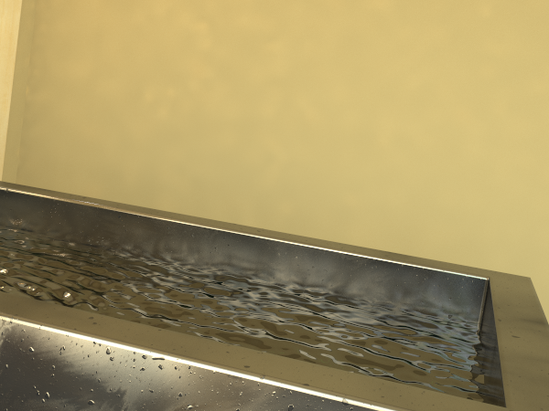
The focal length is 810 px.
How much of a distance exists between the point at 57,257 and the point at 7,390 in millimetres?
882

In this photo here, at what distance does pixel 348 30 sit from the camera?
427 cm

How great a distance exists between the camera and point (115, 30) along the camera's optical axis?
4.57 m

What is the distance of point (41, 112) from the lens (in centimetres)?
473

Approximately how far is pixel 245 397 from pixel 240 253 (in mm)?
1012

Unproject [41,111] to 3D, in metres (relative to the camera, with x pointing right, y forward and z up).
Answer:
(-1.39, 4.73, 0.56)

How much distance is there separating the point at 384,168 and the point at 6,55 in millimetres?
2193

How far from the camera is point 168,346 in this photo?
1.07 metres

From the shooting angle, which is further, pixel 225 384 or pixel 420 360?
pixel 420 360

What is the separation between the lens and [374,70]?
4265mm

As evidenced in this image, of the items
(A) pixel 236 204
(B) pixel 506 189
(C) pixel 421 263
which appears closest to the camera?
(C) pixel 421 263

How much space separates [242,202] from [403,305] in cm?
261

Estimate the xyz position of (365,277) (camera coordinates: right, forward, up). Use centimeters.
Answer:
(21, 196, -17)

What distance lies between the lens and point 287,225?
14.6 feet

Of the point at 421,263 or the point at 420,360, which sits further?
the point at 421,263

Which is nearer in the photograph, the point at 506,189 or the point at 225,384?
the point at 225,384

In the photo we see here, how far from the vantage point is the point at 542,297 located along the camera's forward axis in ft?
13.8

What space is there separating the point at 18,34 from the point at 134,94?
0.77 m

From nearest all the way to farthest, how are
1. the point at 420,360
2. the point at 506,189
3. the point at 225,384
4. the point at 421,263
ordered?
the point at 225,384 → the point at 420,360 → the point at 421,263 → the point at 506,189

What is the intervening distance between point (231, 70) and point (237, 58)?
75 millimetres

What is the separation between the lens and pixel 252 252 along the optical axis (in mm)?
2019

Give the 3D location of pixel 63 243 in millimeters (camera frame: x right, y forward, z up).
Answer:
(-556, 2115, -101)

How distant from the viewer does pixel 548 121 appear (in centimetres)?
411
